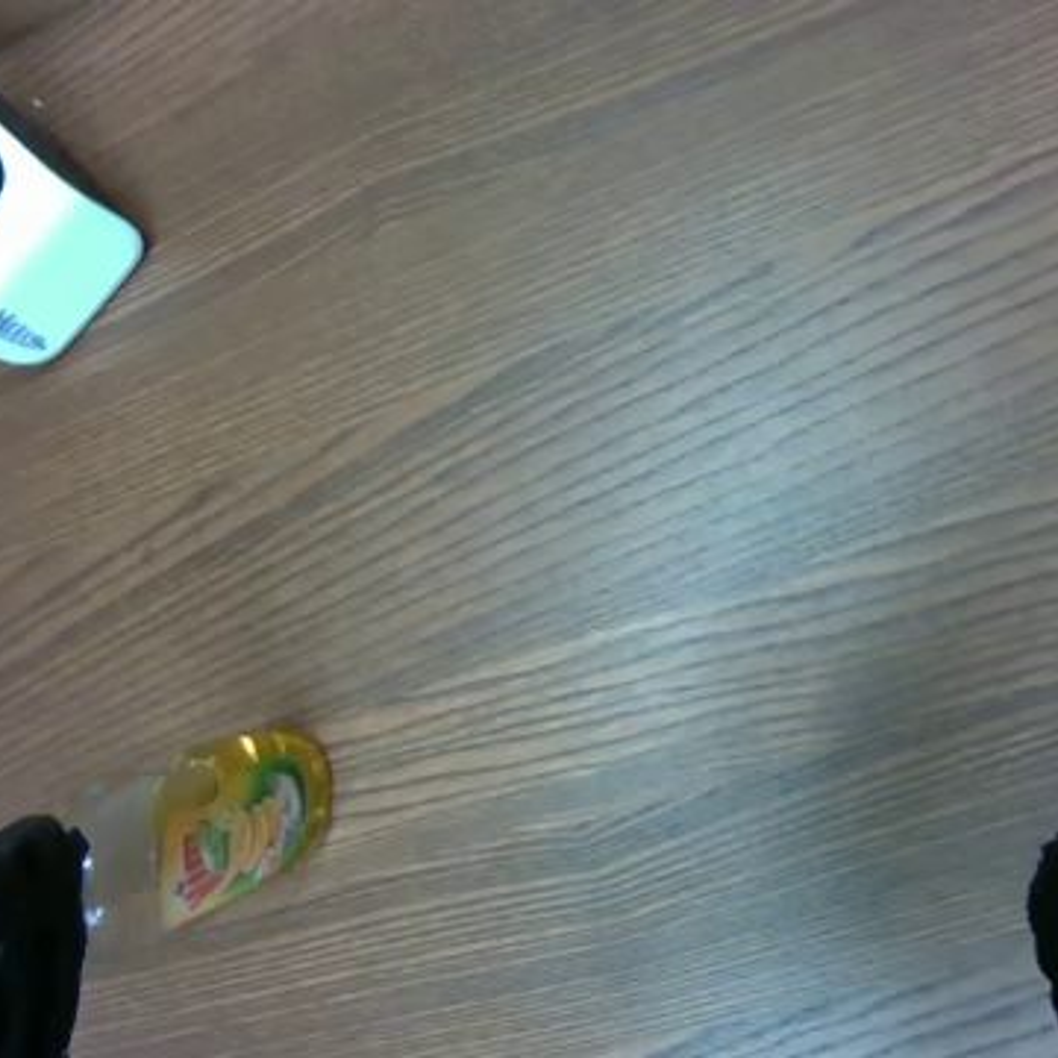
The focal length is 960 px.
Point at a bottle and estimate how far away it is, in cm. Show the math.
Pixel: (201, 827)
Opposite edges: (173, 761), (225, 904)
Size in pixels = sqrt((225 - 173)**2 + (904 - 761)**2) = 152 px
True size ~ 5.6 cm
Depth = focal length * true size / size in pixels = 960 * 5.6 / 152 = 35.4 cm
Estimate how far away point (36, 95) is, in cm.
47.2
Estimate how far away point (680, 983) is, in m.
0.379
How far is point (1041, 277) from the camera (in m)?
0.360
